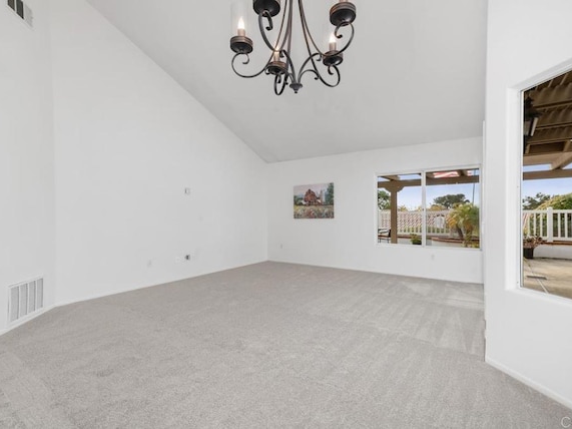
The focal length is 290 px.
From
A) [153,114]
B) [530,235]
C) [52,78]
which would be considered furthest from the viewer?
[153,114]

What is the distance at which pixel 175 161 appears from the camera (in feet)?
18.2

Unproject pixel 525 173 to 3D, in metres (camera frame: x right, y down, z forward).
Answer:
(1.89, -0.32, 2.26)

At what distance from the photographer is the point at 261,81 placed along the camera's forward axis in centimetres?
495

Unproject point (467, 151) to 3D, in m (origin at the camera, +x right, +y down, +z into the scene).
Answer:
(3.30, -1.14, 5.23)

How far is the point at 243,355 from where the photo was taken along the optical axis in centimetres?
255

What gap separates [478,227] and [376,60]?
3456mm

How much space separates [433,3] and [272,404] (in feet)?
13.6

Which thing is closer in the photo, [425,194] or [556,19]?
[556,19]

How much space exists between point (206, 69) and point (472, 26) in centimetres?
395

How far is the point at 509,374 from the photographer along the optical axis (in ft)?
7.17

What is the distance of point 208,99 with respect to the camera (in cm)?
585

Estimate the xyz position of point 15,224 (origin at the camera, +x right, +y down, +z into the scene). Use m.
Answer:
(-3.01, 0.11, 3.32)

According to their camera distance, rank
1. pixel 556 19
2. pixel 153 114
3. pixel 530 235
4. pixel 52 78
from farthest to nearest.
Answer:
pixel 153 114 → pixel 52 78 → pixel 530 235 → pixel 556 19

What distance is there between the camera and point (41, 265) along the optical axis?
12.3 ft

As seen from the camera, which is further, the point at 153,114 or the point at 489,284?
the point at 153,114

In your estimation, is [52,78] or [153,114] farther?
[153,114]

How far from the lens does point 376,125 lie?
5.38 m

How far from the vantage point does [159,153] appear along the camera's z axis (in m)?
5.27

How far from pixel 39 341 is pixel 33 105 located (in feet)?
8.97

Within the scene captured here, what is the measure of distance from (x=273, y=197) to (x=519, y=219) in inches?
235

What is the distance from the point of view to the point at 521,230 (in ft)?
7.50

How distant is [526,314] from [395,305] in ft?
6.16
